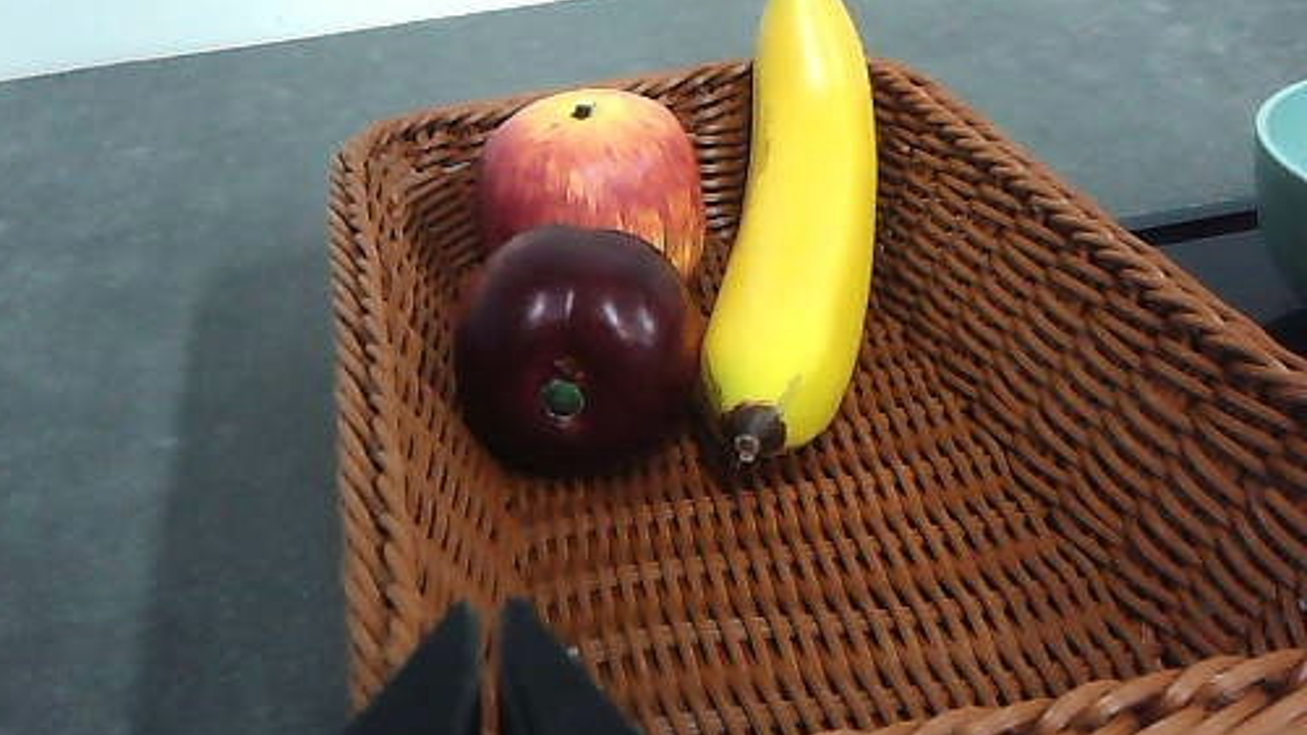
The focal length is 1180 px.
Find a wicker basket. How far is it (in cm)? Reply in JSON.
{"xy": [1002, 610], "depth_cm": 26.9}
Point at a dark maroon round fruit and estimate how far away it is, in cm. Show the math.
Pixel: (579, 336)
Endpoints: (565, 475), (588, 231)
Span in the image = sqrt((588 - 565)^2 + (475 - 231)^2) = 245 px
Physical span ≈ 6.4 cm
Distance from the camera = focal length * physical span / span in the image = 1180 * 6.4 / 245 = 30.8 cm
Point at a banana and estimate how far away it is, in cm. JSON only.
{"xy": [788, 323], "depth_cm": 29.9}
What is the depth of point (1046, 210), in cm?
30.6
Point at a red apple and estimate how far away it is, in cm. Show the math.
Pixel: (589, 155)
Endpoints: (482, 159), (699, 191)
Span in the image = sqrt((699 - 482)^2 + (191 - 159)^2) = 219 px
Physical span ≈ 6.6 cm
Distance from the camera = focal length * physical span / span in the image = 1180 * 6.6 / 219 = 35.6 cm
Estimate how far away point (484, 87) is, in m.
0.604
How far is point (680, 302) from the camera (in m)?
0.300
